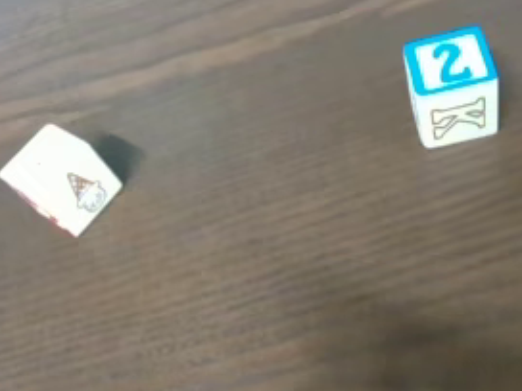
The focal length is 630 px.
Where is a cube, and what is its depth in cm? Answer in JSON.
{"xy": [450, 66], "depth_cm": 22.3}
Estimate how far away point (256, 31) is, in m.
0.307
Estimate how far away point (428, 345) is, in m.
0.201
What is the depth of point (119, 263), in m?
0.249
